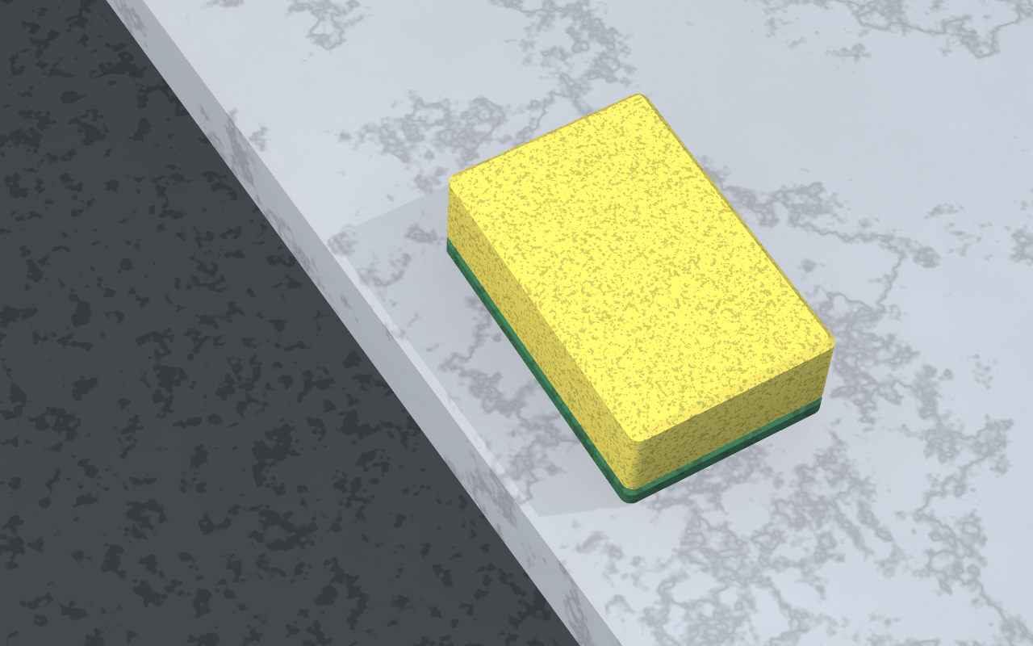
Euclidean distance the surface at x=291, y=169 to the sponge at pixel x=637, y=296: 116 mm.
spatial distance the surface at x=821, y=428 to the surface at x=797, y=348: 34 mm.
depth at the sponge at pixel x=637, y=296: 724 mm.
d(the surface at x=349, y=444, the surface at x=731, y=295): 970 mm.
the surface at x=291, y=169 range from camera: 784 mm.
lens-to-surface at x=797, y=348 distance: 717 mm.
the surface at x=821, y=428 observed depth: 743 mm.
